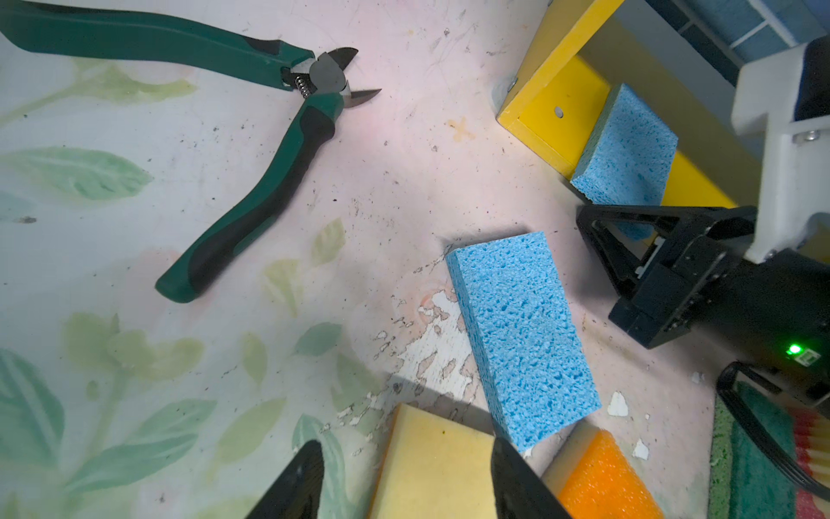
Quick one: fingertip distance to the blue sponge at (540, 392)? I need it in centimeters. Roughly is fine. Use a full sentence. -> The separation between the fingertips and the blue sponge at (540, 392) measures 13 cm.
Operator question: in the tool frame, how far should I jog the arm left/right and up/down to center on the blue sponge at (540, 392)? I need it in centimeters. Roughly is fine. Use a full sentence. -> In the end effector's frame, pointing the fingers straight at the blue sponge at (540, 392) calls for a shift of 9 cm to the right and 5 cm down.
